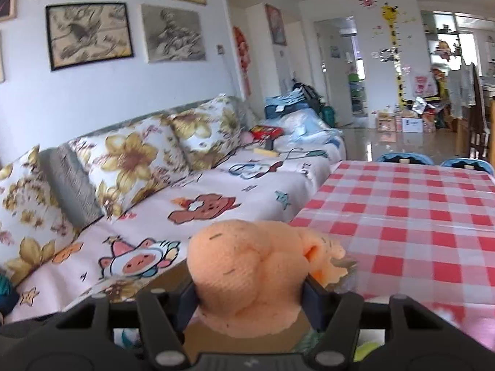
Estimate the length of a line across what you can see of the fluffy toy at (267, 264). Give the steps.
Actual size ≈ 5.4 cm
Edges: (267, 221), (267, 334)
Size in the image = 334 - 221 = 113 px
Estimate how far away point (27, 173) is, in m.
0.705
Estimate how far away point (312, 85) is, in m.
3.714
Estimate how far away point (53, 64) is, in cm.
86.9
